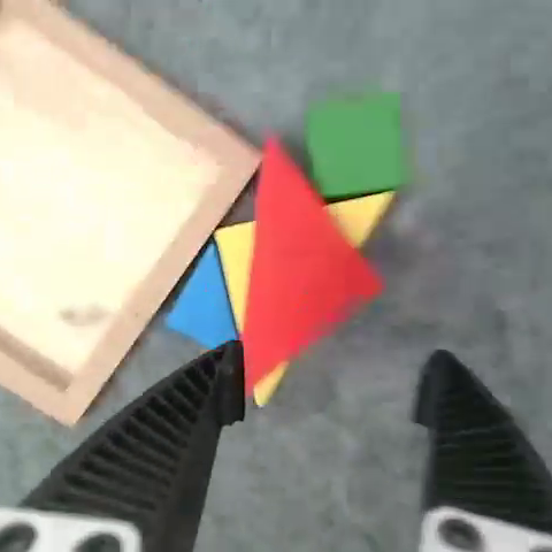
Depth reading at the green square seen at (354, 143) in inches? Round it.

Around 8 in.

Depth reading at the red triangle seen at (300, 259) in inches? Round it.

Around 8 in.

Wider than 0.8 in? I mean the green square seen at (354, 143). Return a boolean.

True

